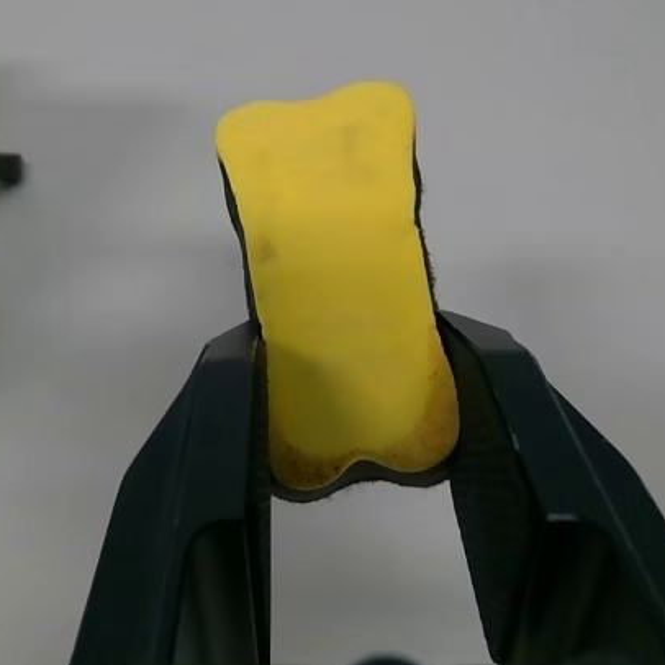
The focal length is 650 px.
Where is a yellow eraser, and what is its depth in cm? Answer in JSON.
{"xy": [320, 169], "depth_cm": 10.2}
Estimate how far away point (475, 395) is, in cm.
8.1
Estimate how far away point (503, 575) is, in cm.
7.0
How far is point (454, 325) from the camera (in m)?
0.093
